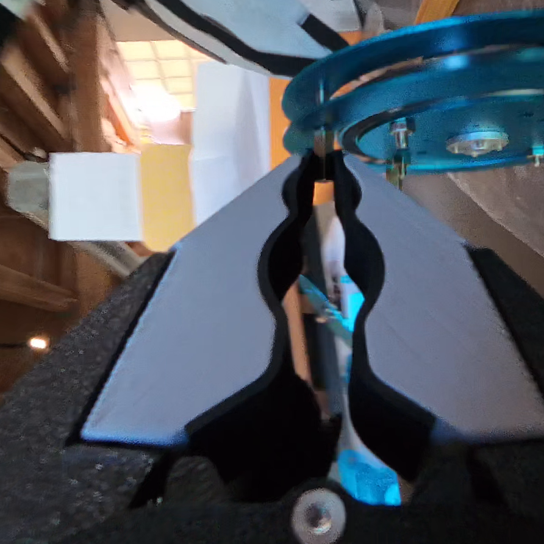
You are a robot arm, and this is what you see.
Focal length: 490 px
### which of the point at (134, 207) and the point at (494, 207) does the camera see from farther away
the point at (134, 207)

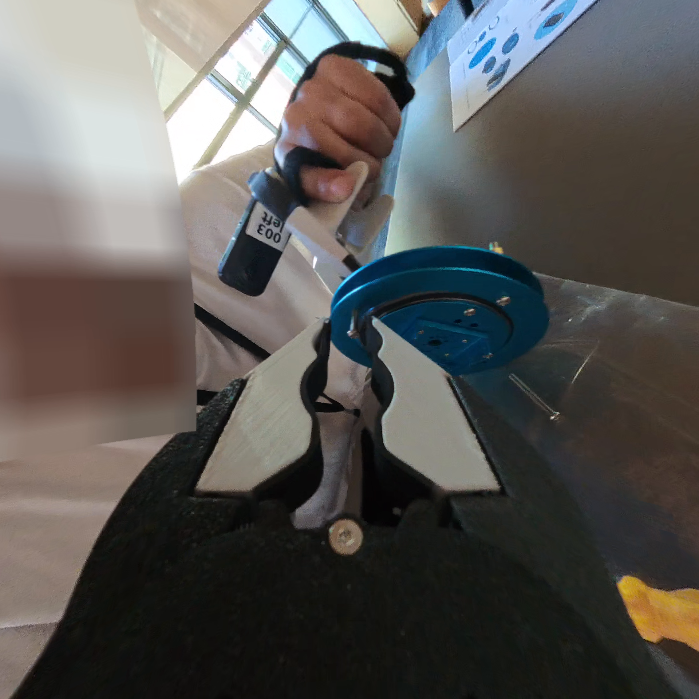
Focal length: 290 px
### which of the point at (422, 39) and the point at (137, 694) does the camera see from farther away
the point at (422, 39)

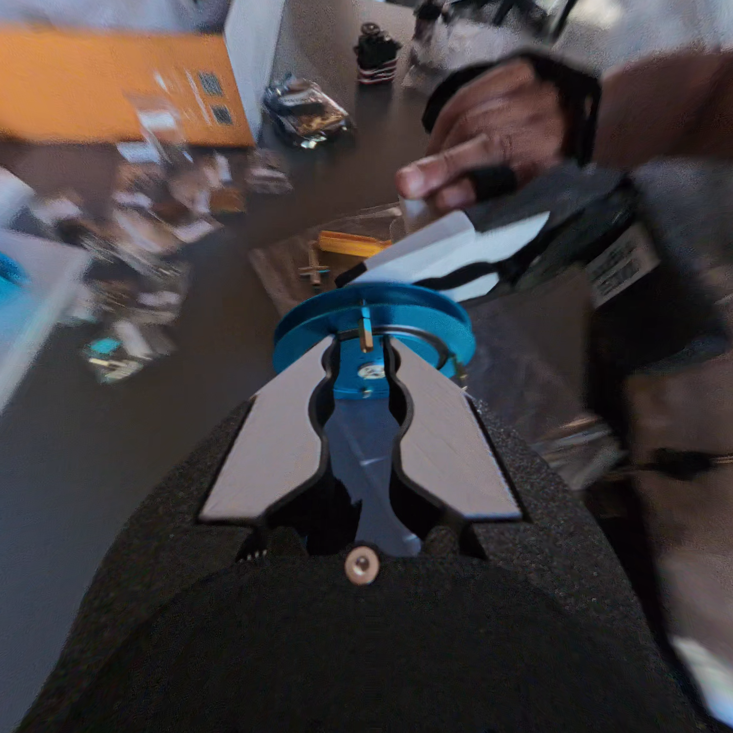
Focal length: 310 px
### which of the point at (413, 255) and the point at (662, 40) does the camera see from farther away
the point at (662, 40)

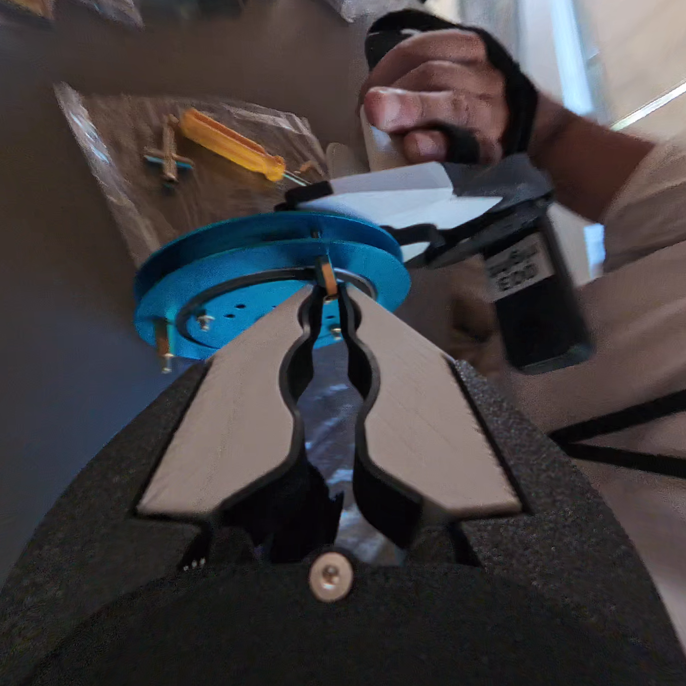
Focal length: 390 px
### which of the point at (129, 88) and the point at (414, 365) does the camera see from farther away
the point at (129, 88)

